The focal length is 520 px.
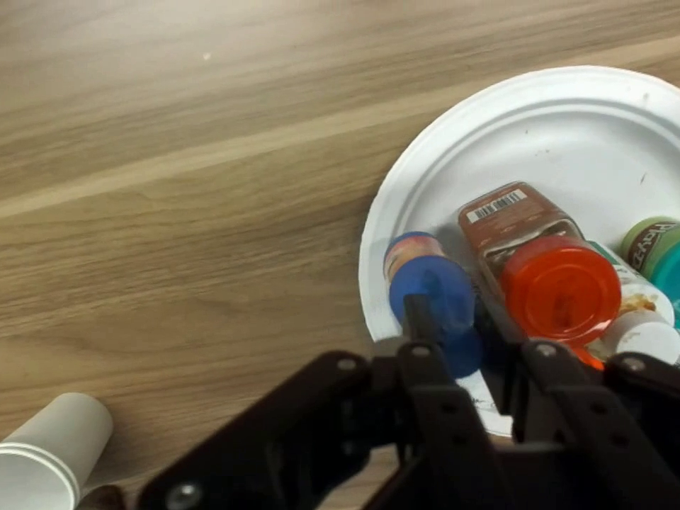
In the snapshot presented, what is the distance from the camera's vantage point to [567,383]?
109 mm

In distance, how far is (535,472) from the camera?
0.09m

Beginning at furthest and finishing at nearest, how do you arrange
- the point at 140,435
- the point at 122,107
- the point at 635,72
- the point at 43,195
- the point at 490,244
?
the point at 140,435
the point at 43,195
the point at 122,107
the point at 635,72
the point at 490,244

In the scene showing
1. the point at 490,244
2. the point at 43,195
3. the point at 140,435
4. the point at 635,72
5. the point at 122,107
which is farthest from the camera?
the point at 140,435

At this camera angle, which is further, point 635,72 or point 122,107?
point 122,107

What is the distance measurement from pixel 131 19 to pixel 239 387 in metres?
0.23

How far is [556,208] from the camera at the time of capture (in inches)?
8.91

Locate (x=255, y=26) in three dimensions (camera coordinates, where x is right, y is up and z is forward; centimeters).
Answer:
(-4.4, 11.8, 27.1)

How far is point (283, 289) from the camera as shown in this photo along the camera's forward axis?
32.0 cm

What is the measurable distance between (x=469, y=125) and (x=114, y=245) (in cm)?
21.8

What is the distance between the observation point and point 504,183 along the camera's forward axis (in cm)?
28.7

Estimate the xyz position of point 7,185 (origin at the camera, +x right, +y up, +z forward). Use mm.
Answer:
(-193, 40, 311)

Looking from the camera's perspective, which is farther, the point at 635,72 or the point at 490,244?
the point at 635,72

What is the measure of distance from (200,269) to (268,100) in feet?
0.36

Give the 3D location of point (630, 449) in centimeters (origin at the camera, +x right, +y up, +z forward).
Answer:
(4.9, -3.3, 8.5)

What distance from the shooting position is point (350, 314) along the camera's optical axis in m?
0.32

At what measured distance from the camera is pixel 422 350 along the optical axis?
4.96 inches

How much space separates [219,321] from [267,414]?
0.24 metres

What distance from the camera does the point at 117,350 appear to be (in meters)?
0.34

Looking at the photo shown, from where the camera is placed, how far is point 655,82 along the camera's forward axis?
24.8cm

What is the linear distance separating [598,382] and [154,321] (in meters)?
0.28

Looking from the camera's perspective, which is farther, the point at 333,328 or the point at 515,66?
the point at 333,328

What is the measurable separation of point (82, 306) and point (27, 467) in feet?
0.33
